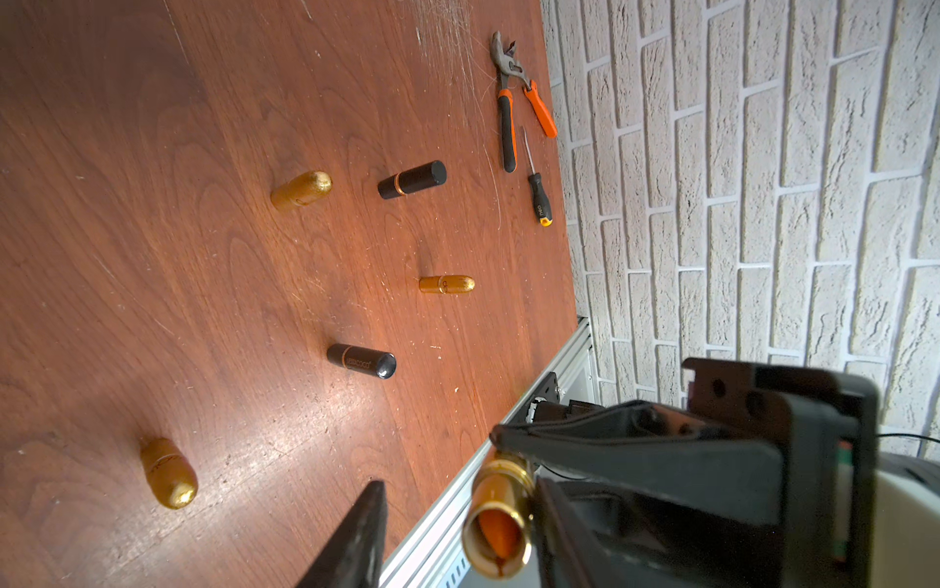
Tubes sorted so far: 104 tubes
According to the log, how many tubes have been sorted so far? So far, 104 tubes have been sorted.
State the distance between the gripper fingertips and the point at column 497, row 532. 0.013 m.
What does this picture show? A black robot gripper is by an open gold tube with something orange inside, over a wooden table with gold and black lipstick-like tubes, pliers and a screwdriver near a white brick wall.
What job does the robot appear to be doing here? Handling small lipstick-like tubes
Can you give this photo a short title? Robot gripper above scattered lipstick-like tubes
